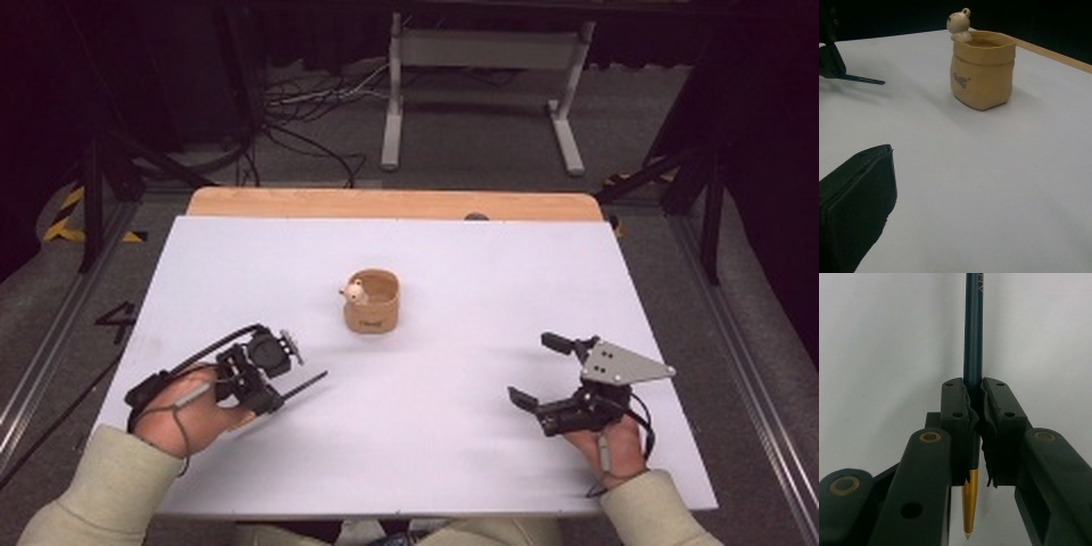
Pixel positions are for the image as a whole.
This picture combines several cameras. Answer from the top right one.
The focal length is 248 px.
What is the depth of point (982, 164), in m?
0.229
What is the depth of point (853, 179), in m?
0.067
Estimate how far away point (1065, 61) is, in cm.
53.7
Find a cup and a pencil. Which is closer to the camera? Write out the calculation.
Cup: at (983, 68), depth ≈ 27.6 cm
Pencil: at (862, 80), depth ≈ 33.2 cm
Depths: 27.6 < 33.2
Answer: cup
